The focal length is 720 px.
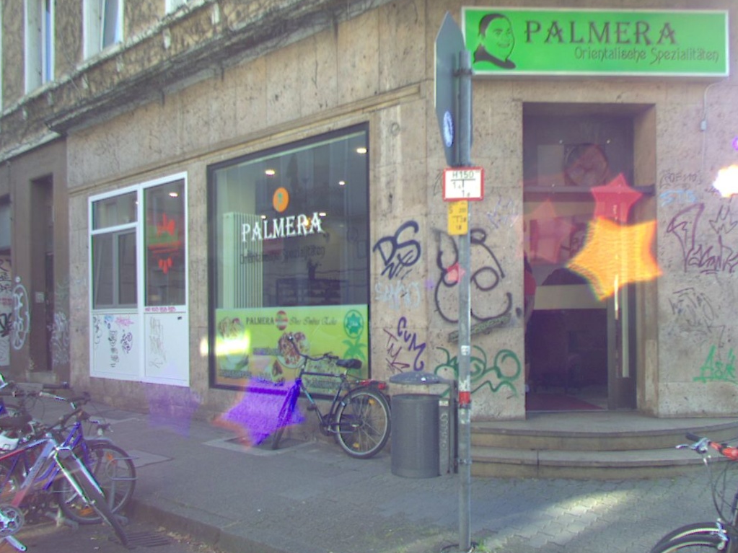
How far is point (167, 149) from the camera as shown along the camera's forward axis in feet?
31.9

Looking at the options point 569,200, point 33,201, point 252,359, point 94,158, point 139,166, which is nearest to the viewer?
point 569,200

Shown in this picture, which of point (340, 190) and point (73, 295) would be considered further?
point (73, 295)

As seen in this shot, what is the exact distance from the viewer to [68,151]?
1184 centimetres

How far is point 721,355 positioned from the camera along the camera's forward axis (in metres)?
6.78

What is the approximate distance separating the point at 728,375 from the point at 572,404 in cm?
158

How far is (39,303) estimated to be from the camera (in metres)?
13.3

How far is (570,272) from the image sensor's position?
1077 centimetres

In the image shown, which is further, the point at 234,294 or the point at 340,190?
the point at 340,190

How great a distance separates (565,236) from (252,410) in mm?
5361

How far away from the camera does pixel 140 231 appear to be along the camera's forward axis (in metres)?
10.2

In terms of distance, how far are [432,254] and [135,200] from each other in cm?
603

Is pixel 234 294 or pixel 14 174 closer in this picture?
pixel 234 294

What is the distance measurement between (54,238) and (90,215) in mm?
2792

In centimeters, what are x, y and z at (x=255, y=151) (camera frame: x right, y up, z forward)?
(-135, 142, 848)

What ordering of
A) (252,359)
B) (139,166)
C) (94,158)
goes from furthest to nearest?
(94,158)
(139,166)
(252,359)

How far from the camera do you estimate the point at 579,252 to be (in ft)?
35.0

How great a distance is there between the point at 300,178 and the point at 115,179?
10.1 ft

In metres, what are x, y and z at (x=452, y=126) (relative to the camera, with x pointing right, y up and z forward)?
(0.50, 0.87, 4.36)

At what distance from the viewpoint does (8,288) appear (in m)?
15.8

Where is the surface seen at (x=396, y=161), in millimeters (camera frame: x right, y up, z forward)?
(258, 1063, 6949)

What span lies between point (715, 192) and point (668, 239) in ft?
1.99

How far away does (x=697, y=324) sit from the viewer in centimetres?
679
